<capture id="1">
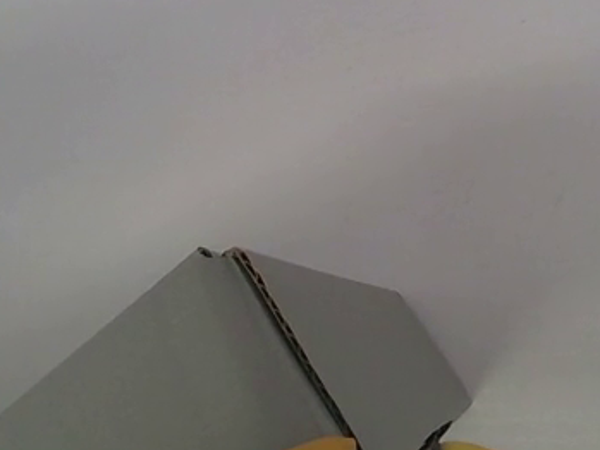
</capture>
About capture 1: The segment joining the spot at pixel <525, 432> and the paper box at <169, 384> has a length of 11 centimeters.
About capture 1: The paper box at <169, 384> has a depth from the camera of 12 centimeters.
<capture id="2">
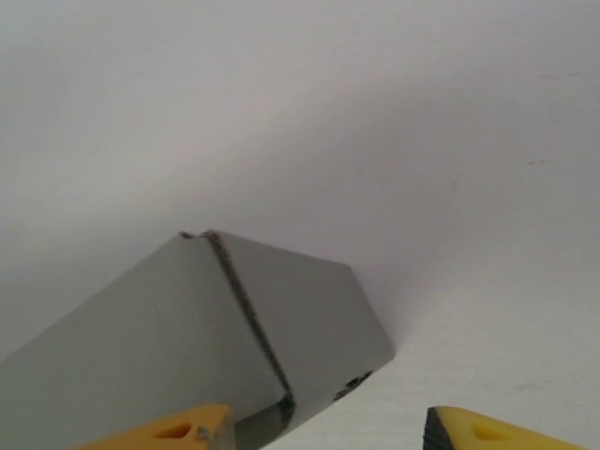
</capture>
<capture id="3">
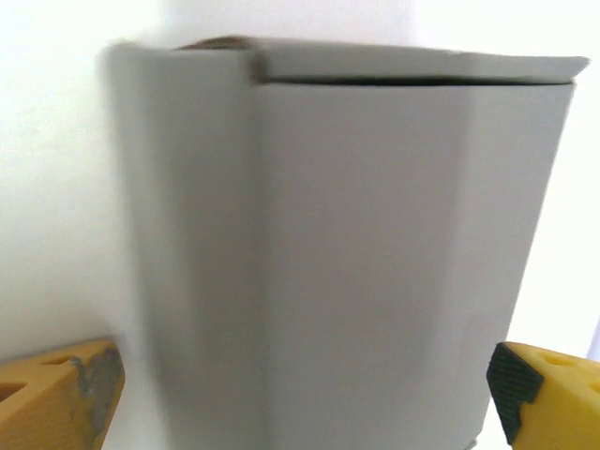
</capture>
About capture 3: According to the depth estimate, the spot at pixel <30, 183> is 7 centimeters from the camera.
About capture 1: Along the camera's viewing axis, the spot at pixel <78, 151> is 28 centimeters out.
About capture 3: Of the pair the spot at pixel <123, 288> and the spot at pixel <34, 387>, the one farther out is the spot at pixel <123, 288>.
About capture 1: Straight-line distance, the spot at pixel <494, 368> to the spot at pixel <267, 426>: 10 centimeters.
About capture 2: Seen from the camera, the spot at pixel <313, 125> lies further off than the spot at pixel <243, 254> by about 10 centimeters.
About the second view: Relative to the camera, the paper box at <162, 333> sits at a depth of 11 centimeters.
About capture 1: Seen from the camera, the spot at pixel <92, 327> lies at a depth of 25 centimeters.
